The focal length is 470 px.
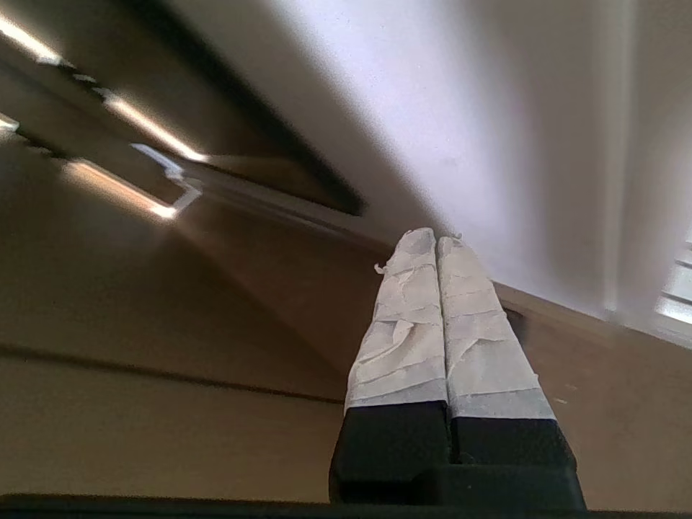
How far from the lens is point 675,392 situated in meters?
0.523

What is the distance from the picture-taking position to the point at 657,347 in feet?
1.791

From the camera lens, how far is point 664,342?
0.545 metres

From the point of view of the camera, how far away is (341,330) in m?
0.771

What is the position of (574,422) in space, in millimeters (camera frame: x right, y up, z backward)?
(289, -205, -564)

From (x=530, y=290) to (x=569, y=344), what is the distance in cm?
9.0

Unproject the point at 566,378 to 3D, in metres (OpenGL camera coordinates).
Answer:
(0.288, -0.154, -0.583)

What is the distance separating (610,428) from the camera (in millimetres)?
542

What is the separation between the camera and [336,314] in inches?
30.71

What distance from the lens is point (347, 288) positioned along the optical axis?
0.783 metres

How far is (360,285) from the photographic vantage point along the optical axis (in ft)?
2.573

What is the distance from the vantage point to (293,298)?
0.832 m

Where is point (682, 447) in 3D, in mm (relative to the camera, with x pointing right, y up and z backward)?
(389, -217, -503)
